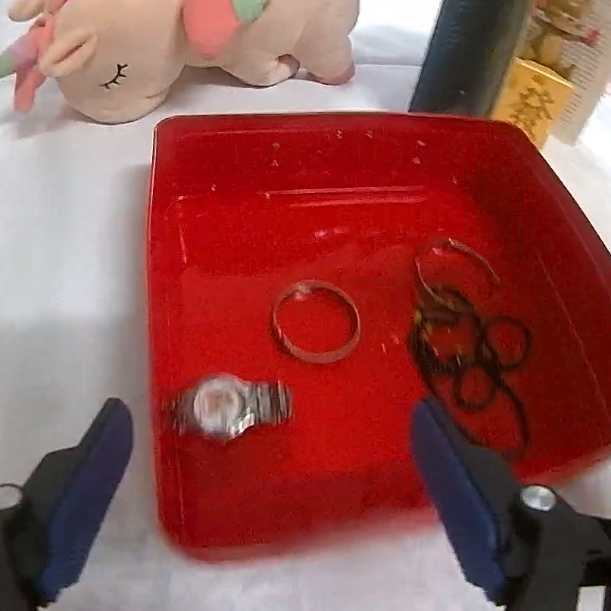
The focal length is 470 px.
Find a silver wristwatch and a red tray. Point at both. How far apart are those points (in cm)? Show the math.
Silver wristwatch: at (230, 408), depth ~ 21.2 cm
Red tray: at (345, 164), depth ~ 30.2 cm
Gap across the image ~ 15.5 cm
Depth gap = 30.2 - 21.2 = 9.0 cm
Distance = sqrt(gap across the image**2 + depth gap**2) = sqrt(15.5**2 + 9.0**2) = 17.9 cm
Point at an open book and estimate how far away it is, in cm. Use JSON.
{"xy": [497, 19], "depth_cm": 29.3}
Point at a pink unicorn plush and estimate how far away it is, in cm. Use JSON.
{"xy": [187, 19], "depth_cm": 27.7}
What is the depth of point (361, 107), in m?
0.394
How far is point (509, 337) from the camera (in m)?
0.260
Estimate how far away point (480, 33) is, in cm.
30.8
